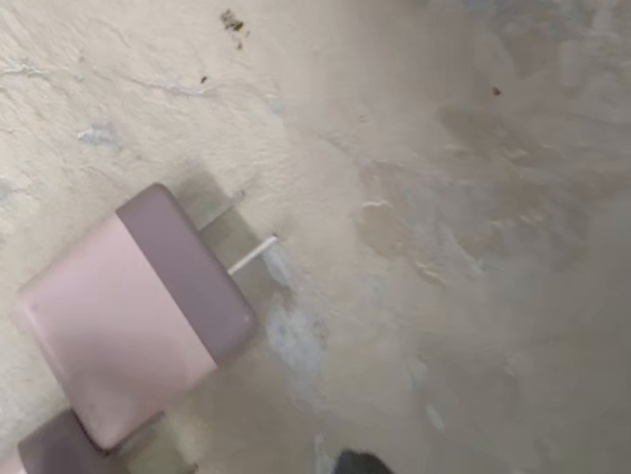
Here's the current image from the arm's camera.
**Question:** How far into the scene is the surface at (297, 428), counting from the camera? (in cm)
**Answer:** 16.9 centimeters.

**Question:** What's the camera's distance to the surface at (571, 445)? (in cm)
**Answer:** 18.2 centimeters.

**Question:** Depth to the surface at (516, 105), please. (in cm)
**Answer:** 19.6 centimeters.

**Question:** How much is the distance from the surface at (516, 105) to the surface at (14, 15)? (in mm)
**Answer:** 151 millimeters.

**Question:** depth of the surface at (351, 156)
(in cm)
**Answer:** 18.4 centimeters.

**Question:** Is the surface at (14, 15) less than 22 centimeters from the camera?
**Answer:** Yep.

